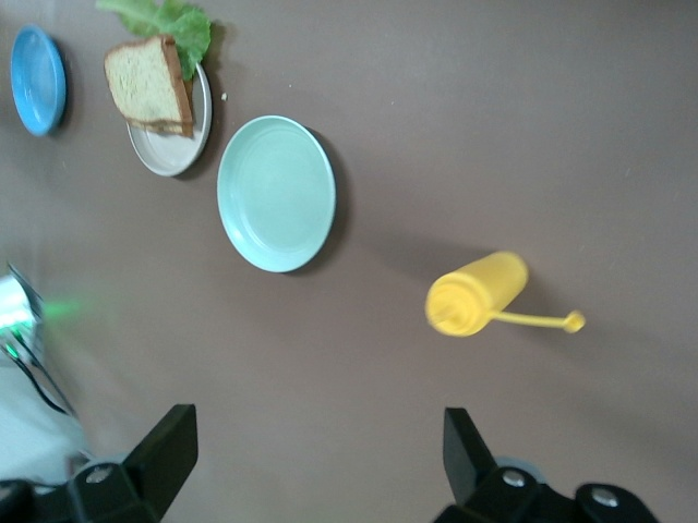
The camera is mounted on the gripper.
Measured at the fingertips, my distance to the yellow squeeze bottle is 16 cm.
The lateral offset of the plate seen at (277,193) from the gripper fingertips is 8 cm to the left.
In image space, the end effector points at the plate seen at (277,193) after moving up.
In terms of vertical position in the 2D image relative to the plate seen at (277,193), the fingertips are further down.
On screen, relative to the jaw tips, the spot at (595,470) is lower.
